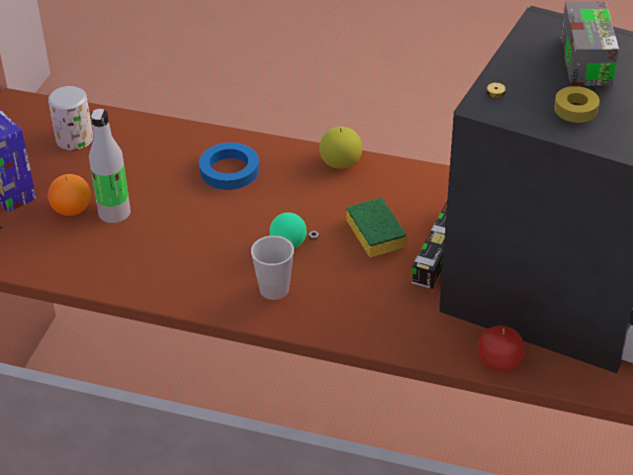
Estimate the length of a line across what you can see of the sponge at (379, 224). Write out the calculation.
Actual size ≈ 8.0 cm
Edge pixels: (358, 238), (394, 216)
Size in the image = √((394 - 358)² + (238 - 216)²) = 42 px
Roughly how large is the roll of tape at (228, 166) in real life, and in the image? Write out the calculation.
Actual size ≈ 11.3 cm
Edge pixels: (200, 166), (258, 166)
Size in the image = 258 - 200 = 58 px
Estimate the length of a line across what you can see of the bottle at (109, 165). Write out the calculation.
Actual size ≈ 5.7 cm
Edge pixels: (91, 168), (122, 163)
Size in the image = √((122 - 91)² + (168 - 163)²) = 31 px
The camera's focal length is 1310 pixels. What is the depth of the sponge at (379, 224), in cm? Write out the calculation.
Distance from the camera = focal length · actual size / size in the image = 1310 · 8.0 / 42 = 249.5 cm
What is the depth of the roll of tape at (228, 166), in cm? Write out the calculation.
Distance from the camera = focal length · actual size / size in the image = 1310 · 11.3 / 58 = 255.2 cm
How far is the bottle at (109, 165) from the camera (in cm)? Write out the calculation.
Distance from the camera = focal length · actual size / size in the image = 1310 · 5.7 / 31 = 240.9 cm
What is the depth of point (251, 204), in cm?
248.5
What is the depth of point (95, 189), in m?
2.41
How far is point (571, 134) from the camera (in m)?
1.94
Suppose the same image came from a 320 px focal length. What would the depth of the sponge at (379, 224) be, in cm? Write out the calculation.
Distance from the camera = focal length · actual size / size in the image = 320 · 8.0 / 42 = 61.0 cm
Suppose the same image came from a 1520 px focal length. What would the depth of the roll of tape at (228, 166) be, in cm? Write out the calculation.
Distance from the camera = focal length · actual size / size in the image = 1520 · 11.3 / 58 = 296.1 cm
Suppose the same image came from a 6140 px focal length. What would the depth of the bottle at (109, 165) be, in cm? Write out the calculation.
Distance from the camera = focal length · actual size / size in the image = 6140 · 5.7 / 31 = 1129.0 cm
